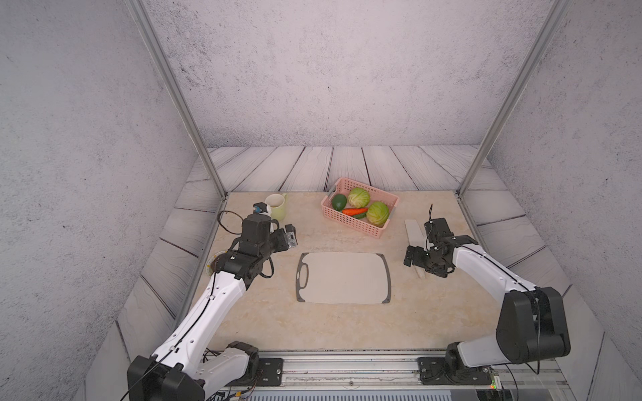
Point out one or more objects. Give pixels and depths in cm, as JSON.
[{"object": "white grey-rimmed cutting board", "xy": [361, 277], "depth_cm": 94.7}, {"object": "dark red onion", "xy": [214, 264], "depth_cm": 91.9}, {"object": "pink plastic basket", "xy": [342, 186], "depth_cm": 121.6}, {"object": "orange carrot", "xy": [349, 212], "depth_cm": 112.8}, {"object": "dark green avocado", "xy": [338, 202], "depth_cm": 114.9}]
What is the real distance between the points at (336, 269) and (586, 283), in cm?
72.6
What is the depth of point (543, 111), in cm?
79.6
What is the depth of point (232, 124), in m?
1.00
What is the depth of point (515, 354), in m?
0.44
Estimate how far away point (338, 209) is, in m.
1.13
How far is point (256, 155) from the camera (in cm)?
111.6
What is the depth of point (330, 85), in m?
0.90
